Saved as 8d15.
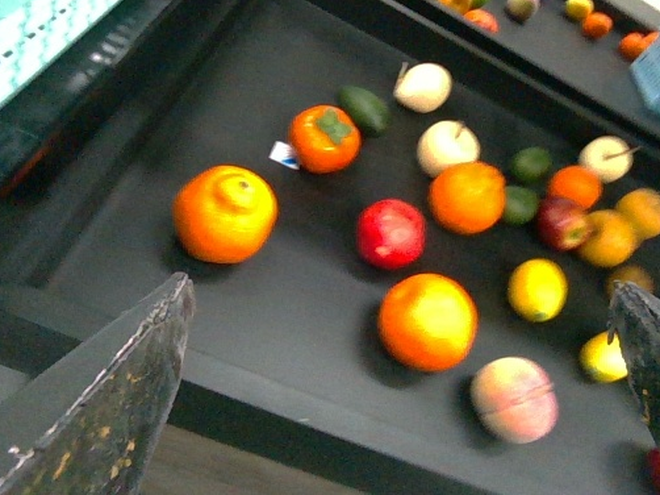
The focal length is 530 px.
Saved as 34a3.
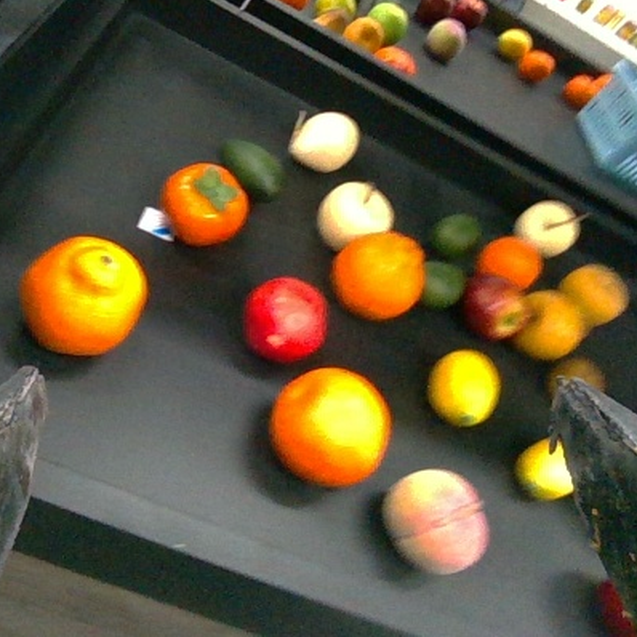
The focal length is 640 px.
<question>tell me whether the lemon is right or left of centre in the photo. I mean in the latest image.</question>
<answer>Right.</answer>
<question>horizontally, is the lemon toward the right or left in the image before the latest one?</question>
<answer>Right.</answer>
